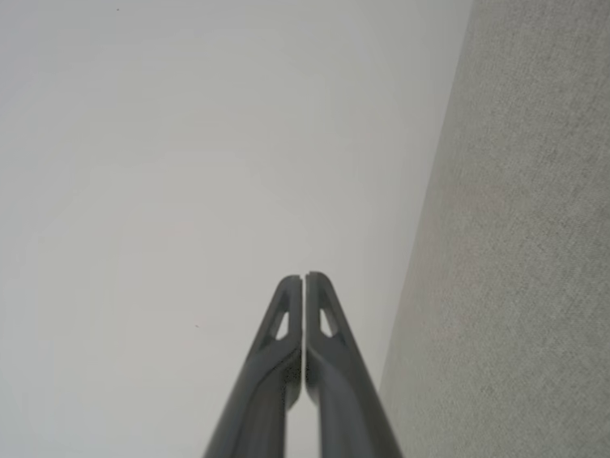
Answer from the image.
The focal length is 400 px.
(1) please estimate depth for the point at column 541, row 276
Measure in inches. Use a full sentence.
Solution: From the look of it, the point at column 541, row 276 is 8.2 in from the camera.
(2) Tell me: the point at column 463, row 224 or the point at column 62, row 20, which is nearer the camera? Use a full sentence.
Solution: Between the point at column 463, row 224 and the point at column 62, row 20, the one that comes first in depth is the point at column 463, row 224.
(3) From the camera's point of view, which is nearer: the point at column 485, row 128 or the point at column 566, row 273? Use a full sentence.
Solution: Of the point at column 485, row 128 and the point at column 566, row 273, nearest the camera position is the point at column 566, row 273.
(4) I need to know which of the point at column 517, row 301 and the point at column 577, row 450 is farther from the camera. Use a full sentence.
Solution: Comparing how far the point at column 517, row 301 and the point at column 577, row 450 are from the camera, the farther is the point at column 517, row 301.
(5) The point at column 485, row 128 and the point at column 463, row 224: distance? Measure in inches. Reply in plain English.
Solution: Straight-line distance, the point at column 485, row 128 to the point at column 463, row 224: 2.8 in.
